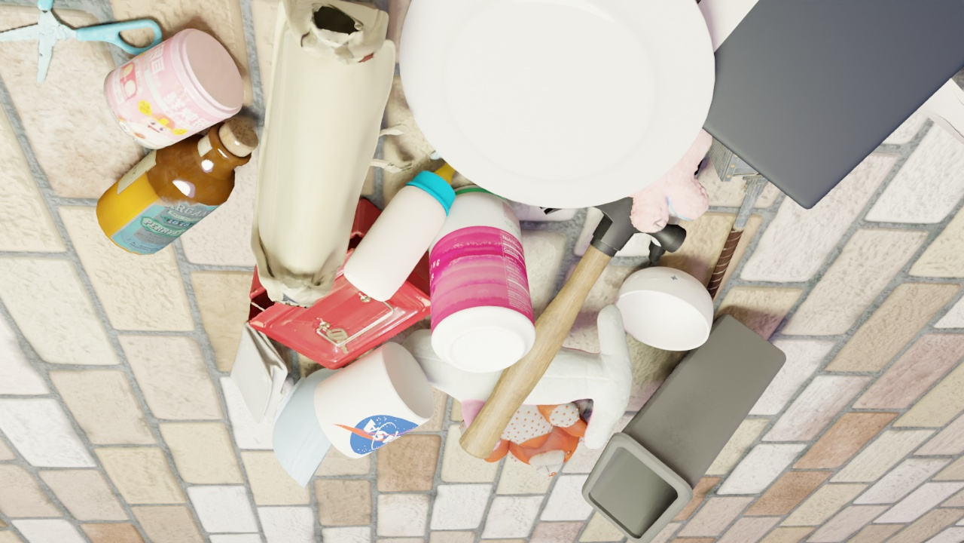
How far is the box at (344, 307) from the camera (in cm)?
69.5
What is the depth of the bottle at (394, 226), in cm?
60.8
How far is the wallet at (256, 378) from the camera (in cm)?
80.9
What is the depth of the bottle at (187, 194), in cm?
58.5
